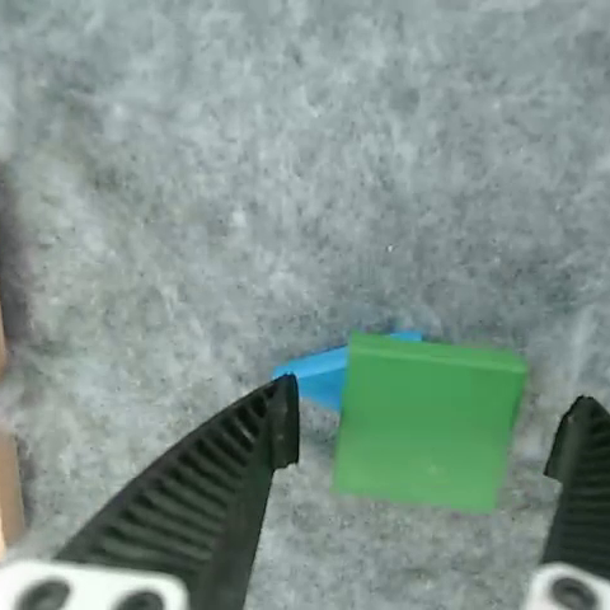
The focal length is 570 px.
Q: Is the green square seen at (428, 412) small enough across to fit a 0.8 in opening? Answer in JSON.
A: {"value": false}
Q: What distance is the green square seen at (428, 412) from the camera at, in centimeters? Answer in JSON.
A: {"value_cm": 11.6}
